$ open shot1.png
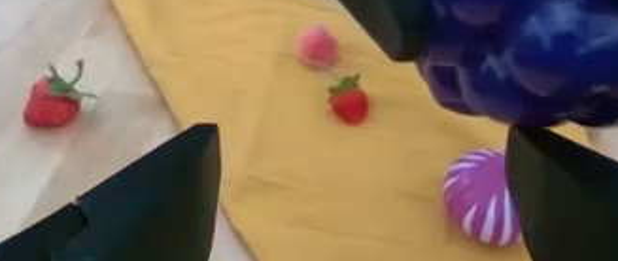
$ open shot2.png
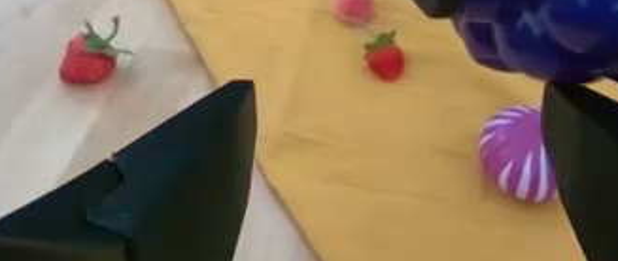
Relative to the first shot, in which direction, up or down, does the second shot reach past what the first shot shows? down
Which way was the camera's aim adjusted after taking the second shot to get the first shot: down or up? up
